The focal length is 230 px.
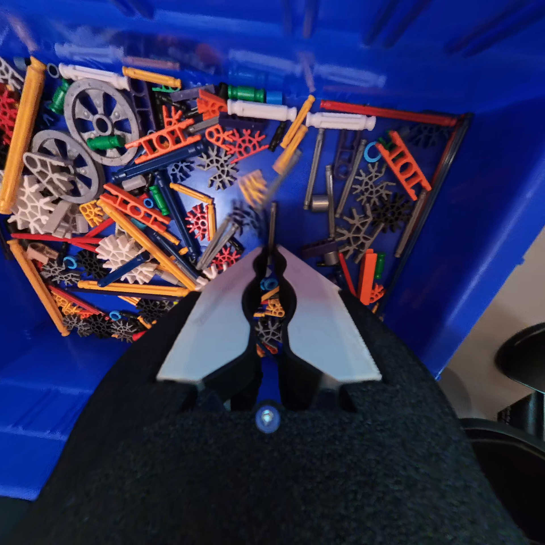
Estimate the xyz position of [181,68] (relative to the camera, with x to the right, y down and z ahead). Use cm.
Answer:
(-4.0, -8.9, 10.0)

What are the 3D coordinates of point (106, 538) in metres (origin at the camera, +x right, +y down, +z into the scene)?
(-0.027, 0.043, 0.037)

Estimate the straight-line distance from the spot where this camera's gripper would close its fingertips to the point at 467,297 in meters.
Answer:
0.10

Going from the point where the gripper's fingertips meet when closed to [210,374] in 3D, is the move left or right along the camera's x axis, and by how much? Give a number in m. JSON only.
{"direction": "left", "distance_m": 0.018}

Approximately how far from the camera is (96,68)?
11.1 centimetres

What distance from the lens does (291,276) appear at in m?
0.10

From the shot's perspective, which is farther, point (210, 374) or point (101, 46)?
point (101, 46)

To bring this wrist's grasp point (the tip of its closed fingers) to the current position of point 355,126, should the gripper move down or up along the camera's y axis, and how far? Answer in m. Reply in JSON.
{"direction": "up", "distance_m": 0.056}

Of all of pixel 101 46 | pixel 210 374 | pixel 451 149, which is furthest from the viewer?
pixel 451 149

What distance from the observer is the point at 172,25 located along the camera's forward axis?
0.07 metres

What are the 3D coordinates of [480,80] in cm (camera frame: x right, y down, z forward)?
(7.1, -6.5, 7.8)

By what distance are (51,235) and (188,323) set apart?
0.462 ft

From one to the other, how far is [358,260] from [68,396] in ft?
0.70

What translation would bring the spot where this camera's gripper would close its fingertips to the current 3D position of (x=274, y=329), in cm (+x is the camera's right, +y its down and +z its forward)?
(0.1, 5.9, 2.3)

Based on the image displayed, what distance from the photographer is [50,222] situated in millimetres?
134

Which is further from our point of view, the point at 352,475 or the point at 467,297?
the point at 467,297

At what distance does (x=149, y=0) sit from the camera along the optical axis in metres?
0.06

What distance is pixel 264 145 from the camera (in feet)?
0.40

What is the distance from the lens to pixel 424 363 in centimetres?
12.5

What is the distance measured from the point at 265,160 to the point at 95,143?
89 millimetres

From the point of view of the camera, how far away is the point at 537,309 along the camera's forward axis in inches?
6.31

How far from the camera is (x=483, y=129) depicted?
0.10m

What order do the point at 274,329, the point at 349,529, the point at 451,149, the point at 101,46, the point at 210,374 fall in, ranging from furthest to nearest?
the point at 274,329 > the point at 451,149 > the point at 101,46 > the point at 210,374 > the point at 349,529

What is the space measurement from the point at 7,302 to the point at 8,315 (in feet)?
0.03

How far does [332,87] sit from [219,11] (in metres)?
0.06

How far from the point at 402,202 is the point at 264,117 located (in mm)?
88

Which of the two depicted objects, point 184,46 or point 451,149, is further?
point 451,149
